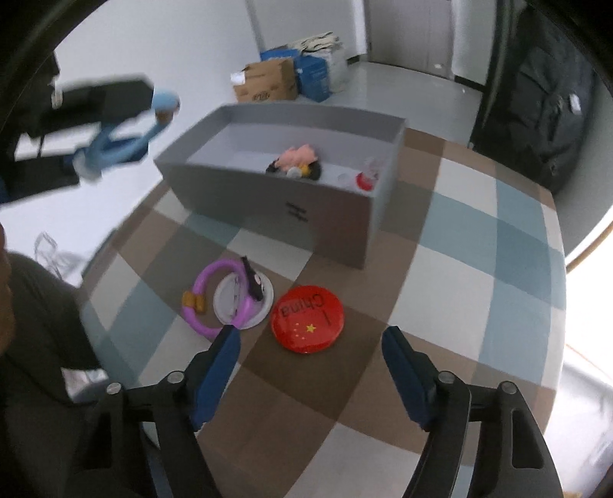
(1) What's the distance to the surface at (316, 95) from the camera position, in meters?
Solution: about 1.070 meters
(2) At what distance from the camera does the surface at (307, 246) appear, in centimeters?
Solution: about 15.6 centimeters
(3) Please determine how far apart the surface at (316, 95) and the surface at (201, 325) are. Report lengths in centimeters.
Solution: about 136.7 centimeters
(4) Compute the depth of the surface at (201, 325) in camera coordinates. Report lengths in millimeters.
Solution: about 129 millimeters
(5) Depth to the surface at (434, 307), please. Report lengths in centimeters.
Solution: about 12.9 centimeters
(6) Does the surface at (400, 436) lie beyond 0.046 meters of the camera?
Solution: yep
